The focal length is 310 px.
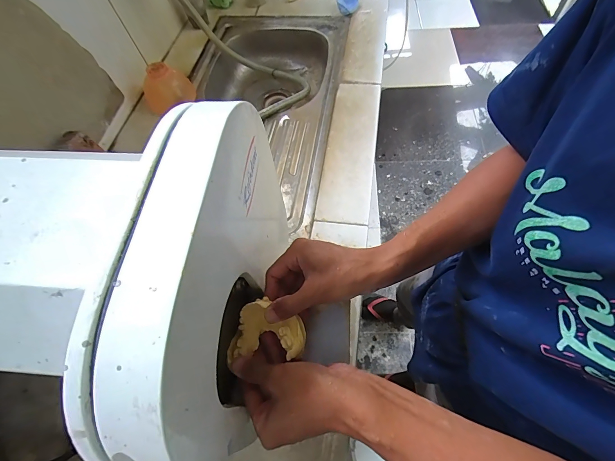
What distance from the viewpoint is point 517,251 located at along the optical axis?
245 mm

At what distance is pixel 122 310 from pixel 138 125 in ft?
2.52

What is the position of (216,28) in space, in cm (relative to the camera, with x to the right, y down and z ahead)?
(-26.8, -60.3, 94.1)

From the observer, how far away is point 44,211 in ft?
0.79

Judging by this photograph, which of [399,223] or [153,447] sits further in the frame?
[399,223]

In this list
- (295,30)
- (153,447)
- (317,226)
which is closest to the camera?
(153,447)

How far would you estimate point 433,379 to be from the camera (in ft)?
1.44

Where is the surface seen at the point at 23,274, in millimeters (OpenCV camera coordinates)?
(-188, 29, 218)

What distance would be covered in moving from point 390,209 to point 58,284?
56.86 inches

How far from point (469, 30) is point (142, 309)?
262.0 centimetres

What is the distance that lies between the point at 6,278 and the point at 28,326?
1.39 inches

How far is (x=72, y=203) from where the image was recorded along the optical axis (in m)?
0.24

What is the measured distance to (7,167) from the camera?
263 millimetres

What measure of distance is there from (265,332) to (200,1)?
3.315 ft

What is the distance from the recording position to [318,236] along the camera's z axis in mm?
581

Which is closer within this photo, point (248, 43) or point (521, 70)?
point (521, 70)

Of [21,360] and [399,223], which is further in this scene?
[399,223]

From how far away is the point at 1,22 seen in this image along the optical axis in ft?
1.72

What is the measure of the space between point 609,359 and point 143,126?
0.92m

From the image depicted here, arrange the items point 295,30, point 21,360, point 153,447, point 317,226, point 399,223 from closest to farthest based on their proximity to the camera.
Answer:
point 153,447 < point 21,360 < point 317,226 < point 295,30 < point 399,223

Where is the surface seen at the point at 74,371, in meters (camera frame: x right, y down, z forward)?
(-0.116, 0.070, 0.162)

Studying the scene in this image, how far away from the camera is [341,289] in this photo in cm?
29.9

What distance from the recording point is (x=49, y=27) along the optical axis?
0.60m
